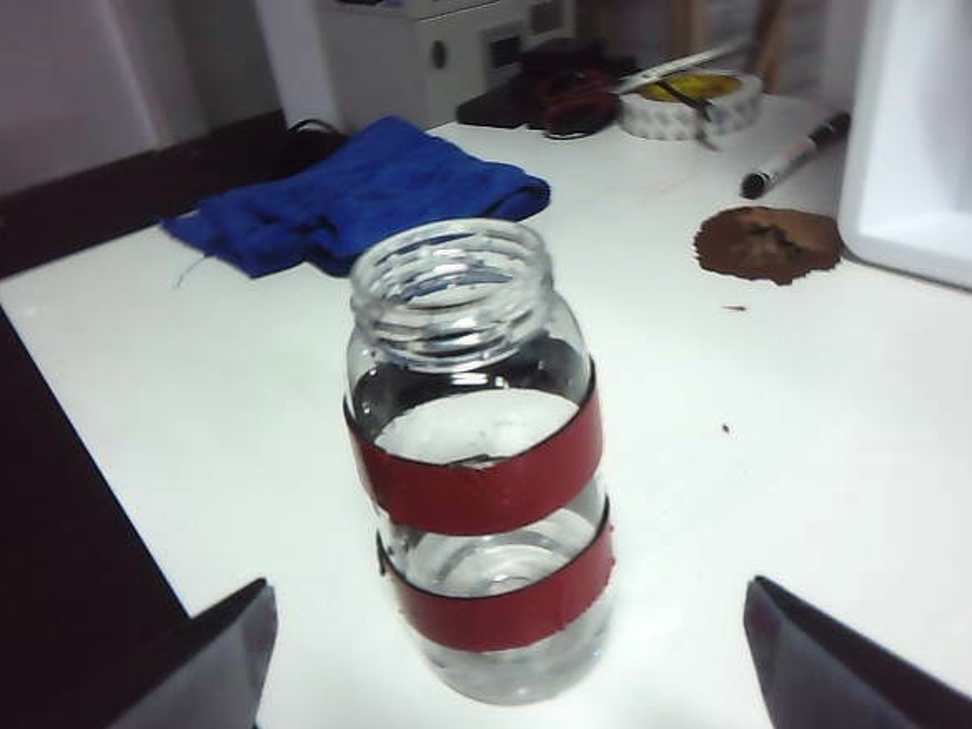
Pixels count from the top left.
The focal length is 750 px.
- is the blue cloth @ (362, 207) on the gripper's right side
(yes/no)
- no
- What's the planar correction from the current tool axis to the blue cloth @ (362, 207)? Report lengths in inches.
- left: 3.1 in, down: 2.3 in
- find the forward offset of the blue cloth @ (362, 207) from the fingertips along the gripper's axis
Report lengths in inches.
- approximately 15.2 in
